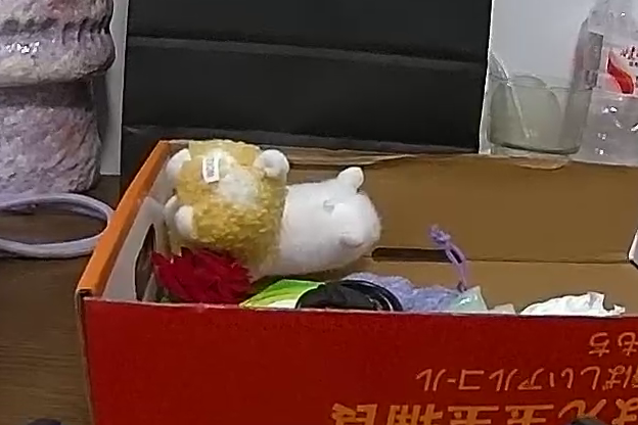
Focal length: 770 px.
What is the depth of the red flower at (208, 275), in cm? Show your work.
Physical size: about 4.5 cm
Edges: (154, 275), (248, 275)
Size in pixels = 248 - 154 = 94 px
Depth = focal length * physical size / size in pixels = 770 * 4.5 / 94 = 36.9 cm
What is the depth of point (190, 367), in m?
0.257
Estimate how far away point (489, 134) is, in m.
0.604
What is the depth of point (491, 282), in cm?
46.2
